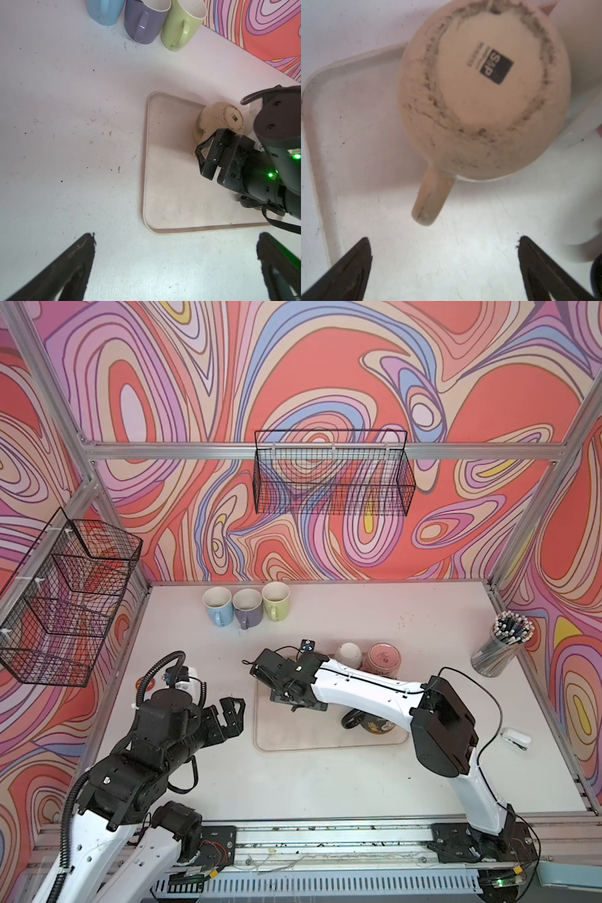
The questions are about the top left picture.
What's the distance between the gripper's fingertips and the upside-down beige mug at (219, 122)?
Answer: 26.3 centimeters.
